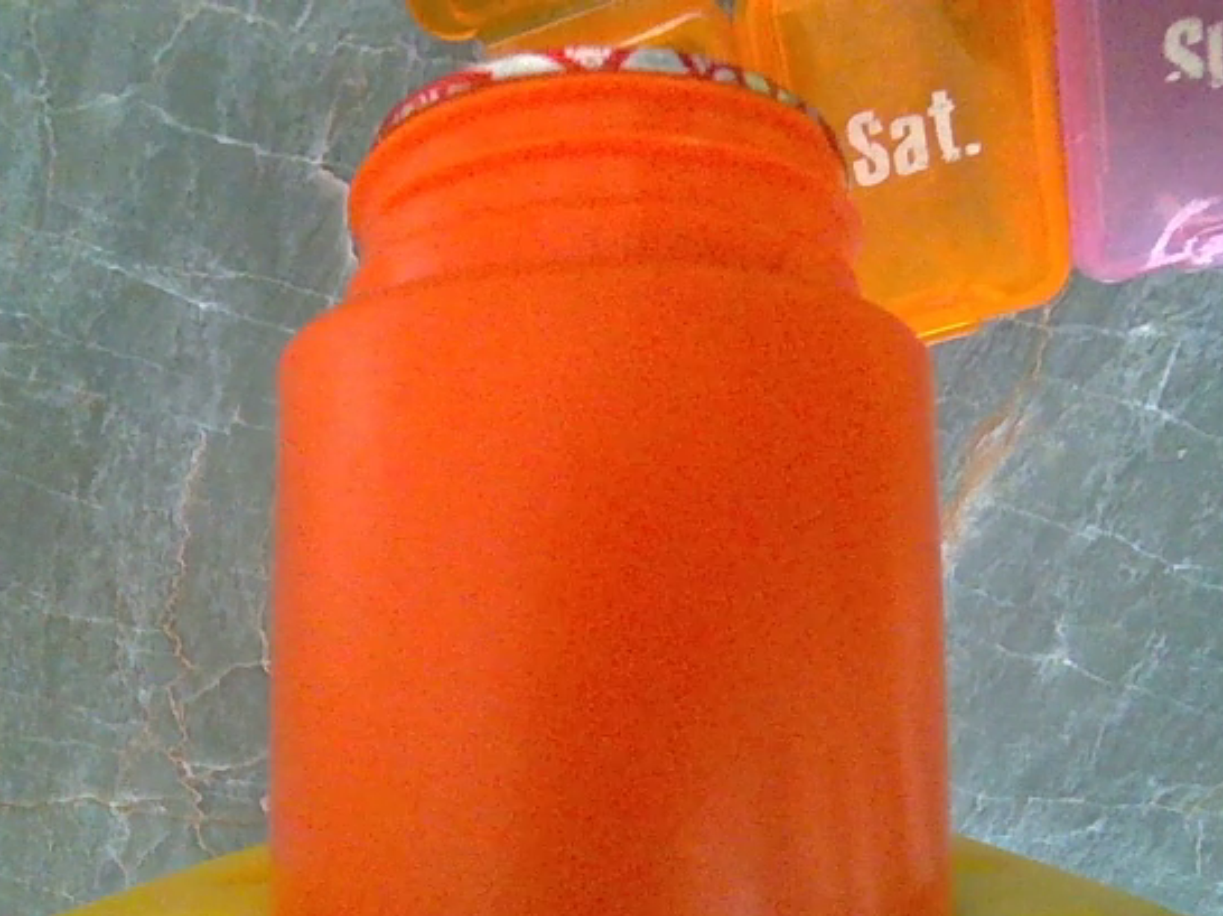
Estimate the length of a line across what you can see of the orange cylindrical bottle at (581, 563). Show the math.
True size ~ 4.8 cm
Edge pixels: (276, 563), (939, 563)
Size in the image = 939 - 276 = 663 px
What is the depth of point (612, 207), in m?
0.060
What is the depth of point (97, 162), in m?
0.113
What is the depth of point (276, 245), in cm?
11.6
